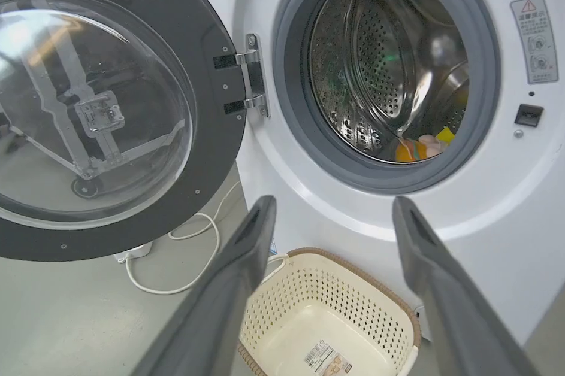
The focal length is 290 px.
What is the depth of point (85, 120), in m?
0.342
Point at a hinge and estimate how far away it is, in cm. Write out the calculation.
Location: (248, 59)
Edges: (245, 37), (255, 107)
Size in the image = sqrt((255 - 245)^2 + (107 - 37)^2) = 71 px
Physical size ≈ 11.6 cm
Depth = focal length * physical size / size in the image = 290 * 11.6 / 71 = 47.4 cm
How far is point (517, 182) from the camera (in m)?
0.343
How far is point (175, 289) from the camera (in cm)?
74.1
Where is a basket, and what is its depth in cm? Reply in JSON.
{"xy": [329, 346], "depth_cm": 59.5}
